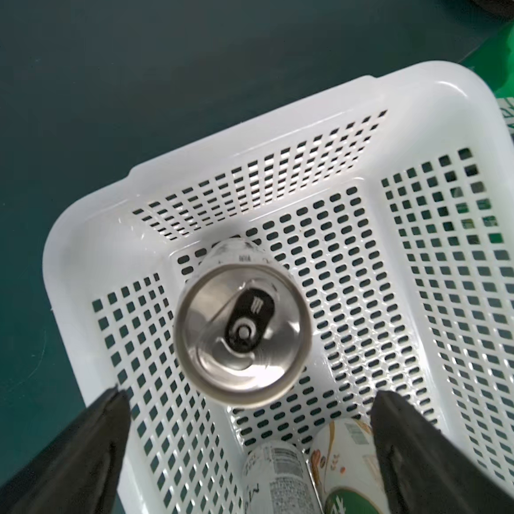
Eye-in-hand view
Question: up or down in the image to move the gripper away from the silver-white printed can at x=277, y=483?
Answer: up

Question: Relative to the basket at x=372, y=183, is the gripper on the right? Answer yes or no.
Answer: no

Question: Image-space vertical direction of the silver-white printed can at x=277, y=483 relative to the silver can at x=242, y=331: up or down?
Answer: down

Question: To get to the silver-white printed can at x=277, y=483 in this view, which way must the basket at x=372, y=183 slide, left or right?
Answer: left

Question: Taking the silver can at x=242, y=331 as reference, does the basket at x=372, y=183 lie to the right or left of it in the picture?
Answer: right

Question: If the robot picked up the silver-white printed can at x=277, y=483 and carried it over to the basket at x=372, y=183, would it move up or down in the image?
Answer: up

